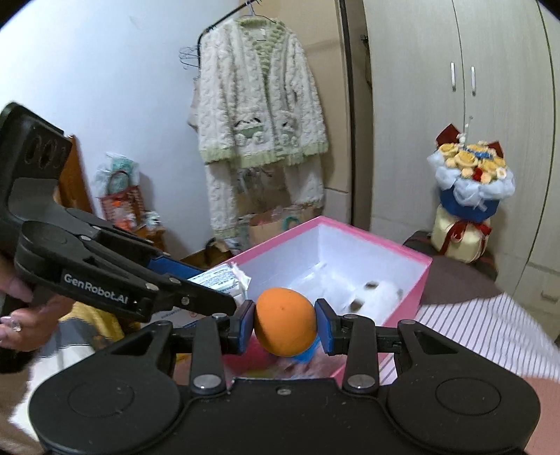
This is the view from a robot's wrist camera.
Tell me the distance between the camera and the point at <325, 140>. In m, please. 1.075
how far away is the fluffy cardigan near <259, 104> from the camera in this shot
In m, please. 0.901
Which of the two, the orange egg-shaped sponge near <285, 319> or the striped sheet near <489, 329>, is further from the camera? striped sheet
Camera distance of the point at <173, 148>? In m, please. 1.352
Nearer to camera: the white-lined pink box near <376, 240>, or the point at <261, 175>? white-lined pink box near <376, 240>
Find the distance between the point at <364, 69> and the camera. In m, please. 1.002
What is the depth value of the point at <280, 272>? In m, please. 0.421
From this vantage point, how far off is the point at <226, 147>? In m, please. 0.885
